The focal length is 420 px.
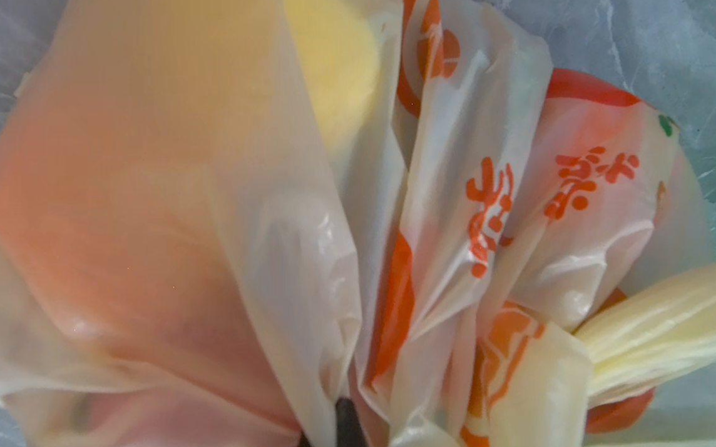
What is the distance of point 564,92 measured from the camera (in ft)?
0.459

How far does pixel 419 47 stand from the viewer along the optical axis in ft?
0.378

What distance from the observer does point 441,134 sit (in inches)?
4.27

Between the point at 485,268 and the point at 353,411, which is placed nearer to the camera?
the point at 353,411

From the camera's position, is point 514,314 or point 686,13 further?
point 686,13

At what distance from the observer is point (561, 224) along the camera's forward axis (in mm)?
121

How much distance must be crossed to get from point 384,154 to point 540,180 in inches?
2.12

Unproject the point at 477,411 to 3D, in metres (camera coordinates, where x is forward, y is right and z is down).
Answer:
(0.112, 0.029, 0.043)

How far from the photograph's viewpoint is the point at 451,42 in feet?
0.383

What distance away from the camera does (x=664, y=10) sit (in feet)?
0.689

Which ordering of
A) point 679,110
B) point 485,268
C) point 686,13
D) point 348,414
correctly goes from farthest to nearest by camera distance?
point 679,110 → point 686,13 → point 485,268 → point 348,414

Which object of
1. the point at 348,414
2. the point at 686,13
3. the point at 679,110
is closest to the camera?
the point at 348,414

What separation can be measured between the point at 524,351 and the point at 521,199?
4.1cm

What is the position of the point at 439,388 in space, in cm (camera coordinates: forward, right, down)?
(10.3, 1.8, 3.5)

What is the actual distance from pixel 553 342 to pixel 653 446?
0.162 feet

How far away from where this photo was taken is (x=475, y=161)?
109 millimetres

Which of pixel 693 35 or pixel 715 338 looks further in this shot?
pixel 693 35

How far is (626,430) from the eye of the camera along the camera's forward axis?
0.411 ft

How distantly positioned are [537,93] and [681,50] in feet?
0.534

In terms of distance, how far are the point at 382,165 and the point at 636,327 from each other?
7.7 cm

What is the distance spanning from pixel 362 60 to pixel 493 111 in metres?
0.040

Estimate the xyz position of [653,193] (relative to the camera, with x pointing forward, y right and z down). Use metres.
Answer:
(0.125, 0.083, -0.009)

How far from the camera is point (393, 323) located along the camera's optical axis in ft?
0.331
